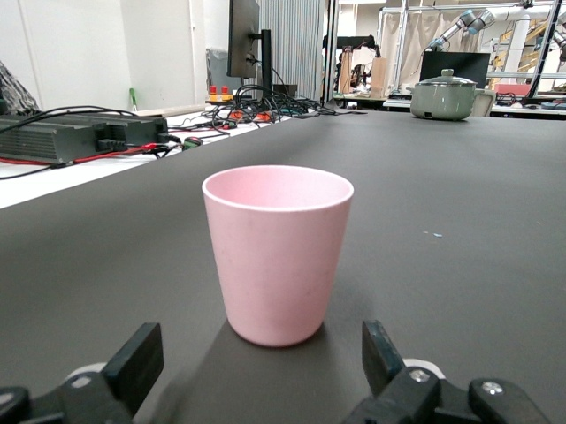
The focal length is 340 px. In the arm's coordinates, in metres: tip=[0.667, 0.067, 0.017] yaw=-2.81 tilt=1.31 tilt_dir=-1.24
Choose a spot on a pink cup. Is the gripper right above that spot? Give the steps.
Pink cup: pixel (278, 218)
Spot straight below the gripper: (264, 345)
Error right in the image ≈ 0.006 m
Error up in the image ≈ 0.000 m
Image right, in the arm's axes = (cos(yaw), sin(yaw)) = (cos(-2.81), sin(-2.81)) = (-0.946, -0.326)
Image up, in the arm's axes = (-sin(yaw), cos(yaw)) = (0.326, -0.946)
Move = error right × image right + error up × image up = 0.006 × (-0.946, -0.326) + 0.000 × (0.326, -0.946) = (-0.006, -0.002) m
Goal = tip + move = (0.667, 0.067) + (-0.006, -0.002) = (0.661, 0.065) m
Length of the move = √((-0.006)² + (-0.002)²) = 0.006 m
Lined up (within 0.02 m)? 0.006 < 0.02, so yes
